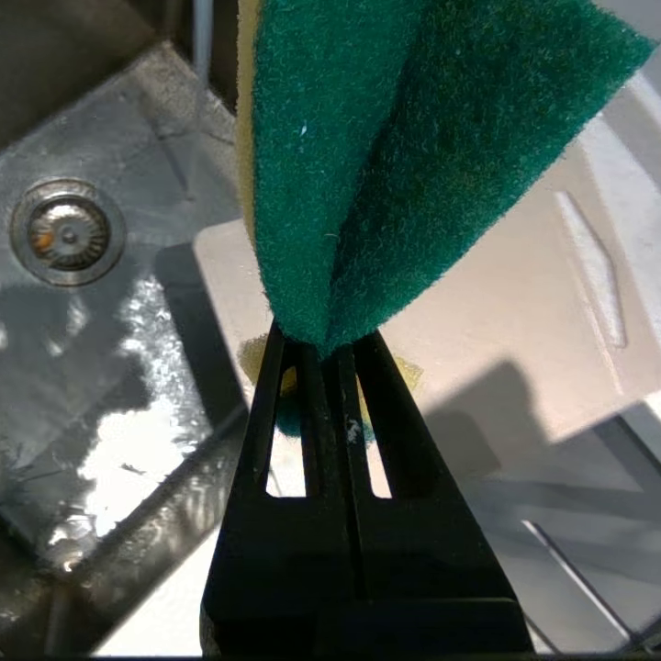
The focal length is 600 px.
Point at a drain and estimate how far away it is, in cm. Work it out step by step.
Pixel: (66, 218)
Opposite edges: (21, 199), (112, 265)
Apparent span = √((112 − 21)² + (265 − 199)²) = 112 px
Actual span ≈ 11.4 cm
Depth = focal length × actual span ÷ apparent span = 600 × 11.4 ÷ 112 = 61.1 cm
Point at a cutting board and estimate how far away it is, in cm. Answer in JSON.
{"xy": [523, 336], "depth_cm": 52.5}
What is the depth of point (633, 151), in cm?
57.0
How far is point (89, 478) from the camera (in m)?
0.584
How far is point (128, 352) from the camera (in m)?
0.615
